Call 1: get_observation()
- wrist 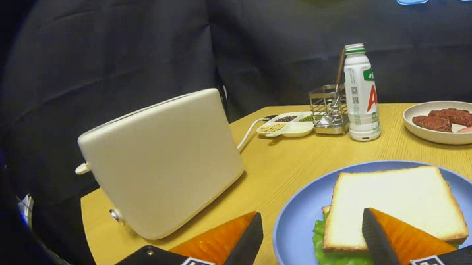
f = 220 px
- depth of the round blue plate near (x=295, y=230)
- 18.6 cm.
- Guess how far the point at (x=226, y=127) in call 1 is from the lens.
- 32.4 cm.
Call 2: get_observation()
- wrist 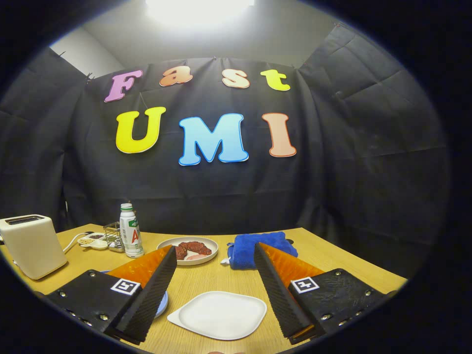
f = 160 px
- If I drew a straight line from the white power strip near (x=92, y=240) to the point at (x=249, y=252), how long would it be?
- 57.3 cm.
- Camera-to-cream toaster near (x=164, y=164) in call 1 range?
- 24.7 cm.
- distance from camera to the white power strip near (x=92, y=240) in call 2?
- 37.4 cm.
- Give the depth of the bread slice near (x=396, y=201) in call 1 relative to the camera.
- 13.7 cm.
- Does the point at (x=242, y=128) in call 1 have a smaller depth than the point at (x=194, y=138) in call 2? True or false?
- True.
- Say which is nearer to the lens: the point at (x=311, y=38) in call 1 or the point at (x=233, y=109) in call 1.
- The point at (x=311, y=38) in call 1.
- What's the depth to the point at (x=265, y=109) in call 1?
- 85.1 cm.
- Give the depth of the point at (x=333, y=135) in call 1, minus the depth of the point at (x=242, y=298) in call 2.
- 19.6 cm.
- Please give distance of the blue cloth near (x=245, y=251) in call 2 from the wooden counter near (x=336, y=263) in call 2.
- 27.4 cm.
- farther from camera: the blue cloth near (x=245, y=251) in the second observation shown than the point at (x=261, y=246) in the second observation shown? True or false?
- True.
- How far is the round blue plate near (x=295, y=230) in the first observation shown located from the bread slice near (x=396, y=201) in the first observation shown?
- 10.1 cm.
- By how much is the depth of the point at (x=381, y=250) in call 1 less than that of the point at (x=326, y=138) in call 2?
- 76.2 cm.
